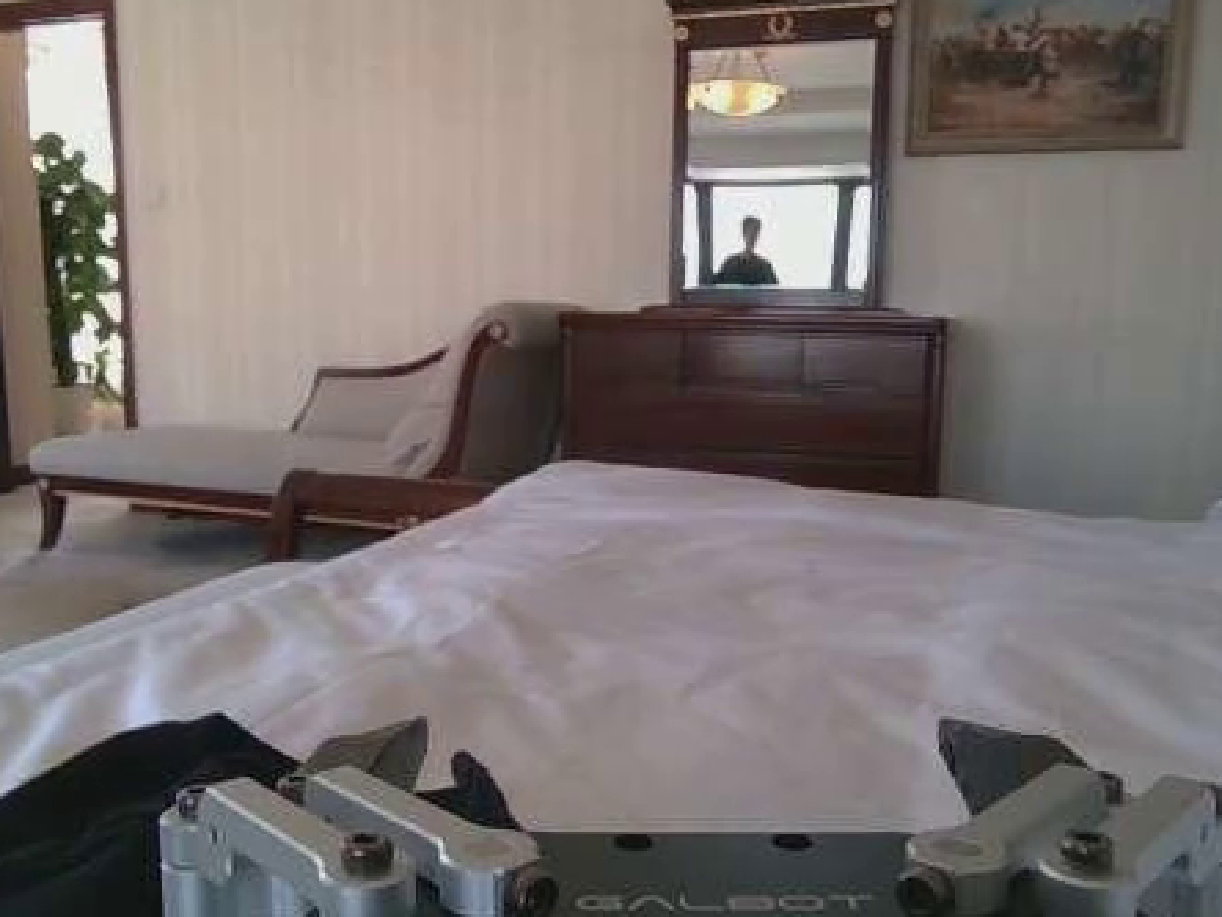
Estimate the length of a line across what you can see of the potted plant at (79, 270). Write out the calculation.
Actual size: about 117.5 cm
Endpoints: (70, 151), (91, 406)
Apparent size = sqrt((91 - 70)^2 + (406 - 151)^2) = 256 px
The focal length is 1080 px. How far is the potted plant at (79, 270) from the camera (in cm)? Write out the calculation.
Depth = focal length * actual size / apparent size = 1080 * 117.5 / 256 = 495.7 cm
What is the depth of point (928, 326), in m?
3.025
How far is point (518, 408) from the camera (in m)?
3.470
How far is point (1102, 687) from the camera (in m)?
0.780
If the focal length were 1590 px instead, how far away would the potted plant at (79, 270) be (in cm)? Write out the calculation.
Depth = focal length * actual size / apparent size = 1590 * 117.5 / 256 = 729.8 cm
